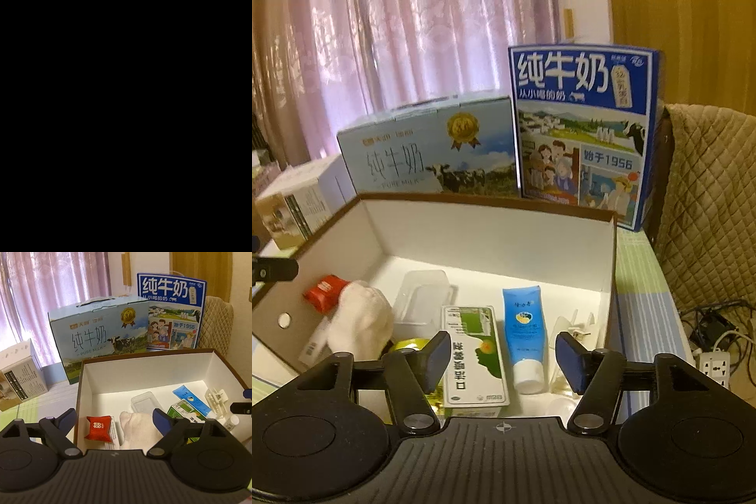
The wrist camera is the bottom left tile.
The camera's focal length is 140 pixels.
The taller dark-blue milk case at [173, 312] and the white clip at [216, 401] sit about 30.0 centimeters from each other.
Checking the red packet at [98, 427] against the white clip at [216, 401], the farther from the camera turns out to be the white clip.
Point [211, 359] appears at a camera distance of 34.6 centimeters.
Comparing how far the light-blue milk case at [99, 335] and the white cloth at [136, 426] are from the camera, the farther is the light-blue milk case.
